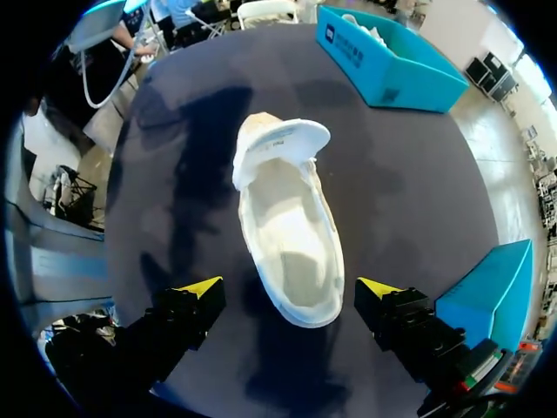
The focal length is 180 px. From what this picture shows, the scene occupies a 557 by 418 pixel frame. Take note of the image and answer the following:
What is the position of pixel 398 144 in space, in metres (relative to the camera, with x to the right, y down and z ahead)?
(0.210, -0.135, 0.294)

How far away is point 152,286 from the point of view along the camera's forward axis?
0.23 metres

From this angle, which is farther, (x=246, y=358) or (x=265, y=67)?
(x=265, y=67)

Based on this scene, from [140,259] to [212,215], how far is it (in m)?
0.18

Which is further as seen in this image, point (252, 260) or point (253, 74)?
point (253, 74)

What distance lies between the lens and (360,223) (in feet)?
0.86

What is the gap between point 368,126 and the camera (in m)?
0.30

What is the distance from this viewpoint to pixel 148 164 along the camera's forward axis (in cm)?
28.6

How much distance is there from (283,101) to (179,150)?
224 millimetres

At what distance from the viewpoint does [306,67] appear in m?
0.34

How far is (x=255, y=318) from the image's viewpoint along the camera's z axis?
9.11 inches

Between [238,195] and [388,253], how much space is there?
0.820ft

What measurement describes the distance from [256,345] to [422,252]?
310 mm

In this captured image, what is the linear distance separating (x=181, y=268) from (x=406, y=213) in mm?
378

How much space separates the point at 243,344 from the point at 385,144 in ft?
1.37

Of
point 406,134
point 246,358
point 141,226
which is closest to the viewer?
point 246,358

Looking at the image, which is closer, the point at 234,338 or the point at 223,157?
the point at 234,338

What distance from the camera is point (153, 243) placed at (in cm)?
25.2

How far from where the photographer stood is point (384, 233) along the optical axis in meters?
0.26

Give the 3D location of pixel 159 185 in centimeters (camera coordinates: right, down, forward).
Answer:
(-24.3, -5.2, 27.4)

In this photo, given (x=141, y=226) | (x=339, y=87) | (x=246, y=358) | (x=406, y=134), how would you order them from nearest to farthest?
1. (x=246, y=358)
2. (x=141, y=226)
3. (x=406, y=134)
4. (x=339, y=87)

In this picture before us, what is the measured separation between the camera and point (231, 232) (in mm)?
258

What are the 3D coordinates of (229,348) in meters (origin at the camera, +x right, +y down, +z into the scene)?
(-0.096, 0.211, 0.218)
